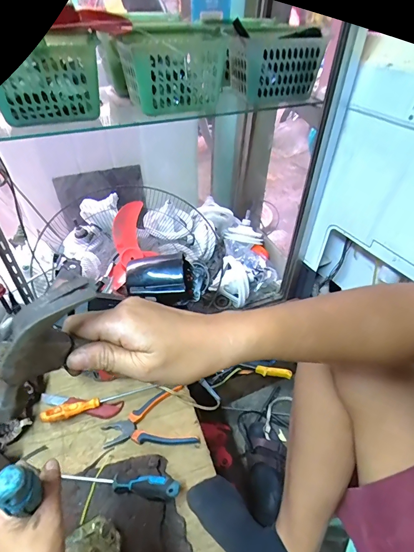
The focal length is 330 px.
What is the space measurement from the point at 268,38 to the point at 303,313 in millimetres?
580

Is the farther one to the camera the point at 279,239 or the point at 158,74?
the point at 279,239

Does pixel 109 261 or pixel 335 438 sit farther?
pixel 109 261

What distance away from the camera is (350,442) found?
413 millimetres

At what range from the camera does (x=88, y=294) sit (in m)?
0.210

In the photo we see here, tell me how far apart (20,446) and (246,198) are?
1.012 metres

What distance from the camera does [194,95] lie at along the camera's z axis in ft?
2.082

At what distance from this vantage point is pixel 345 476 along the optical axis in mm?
424

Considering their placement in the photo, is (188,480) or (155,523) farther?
(188,480)

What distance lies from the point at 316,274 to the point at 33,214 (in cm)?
92.7

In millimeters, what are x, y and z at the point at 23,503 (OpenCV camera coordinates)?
(-151, 187, 268)

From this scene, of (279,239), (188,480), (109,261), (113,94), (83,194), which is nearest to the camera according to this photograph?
(188,480)

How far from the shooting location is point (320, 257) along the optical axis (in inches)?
39.17

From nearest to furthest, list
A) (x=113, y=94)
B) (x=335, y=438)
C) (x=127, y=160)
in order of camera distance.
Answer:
(x=335, y=438) → (x=113, y=94) → (x=127, y=160)

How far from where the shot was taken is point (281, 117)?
2.643 metres

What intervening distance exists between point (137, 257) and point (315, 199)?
19.31 inches

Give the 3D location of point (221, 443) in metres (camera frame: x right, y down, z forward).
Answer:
(0.041, 0.461, 0.899)

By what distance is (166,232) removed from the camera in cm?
107.7

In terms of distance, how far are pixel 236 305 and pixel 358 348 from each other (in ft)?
2.535

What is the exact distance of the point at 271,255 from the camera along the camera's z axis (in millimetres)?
1142

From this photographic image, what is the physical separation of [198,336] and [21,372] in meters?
0.120

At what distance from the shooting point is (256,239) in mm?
1153

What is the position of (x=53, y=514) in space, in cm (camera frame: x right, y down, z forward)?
(-13.8, 21.4, 29.3)
